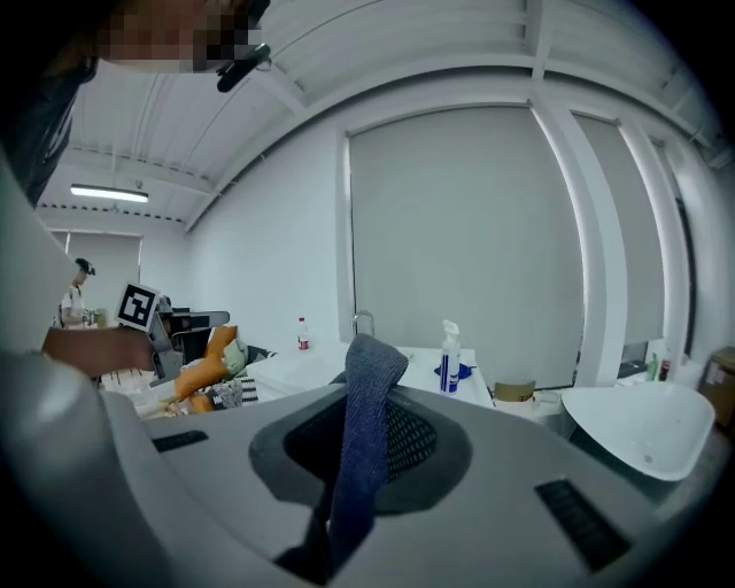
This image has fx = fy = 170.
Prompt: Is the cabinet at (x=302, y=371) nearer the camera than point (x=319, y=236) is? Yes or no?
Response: Yes

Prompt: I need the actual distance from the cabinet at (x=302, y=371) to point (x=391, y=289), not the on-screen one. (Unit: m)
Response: They're about 0.719 m apart.

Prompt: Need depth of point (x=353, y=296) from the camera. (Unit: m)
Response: I'd say 1.244 m.

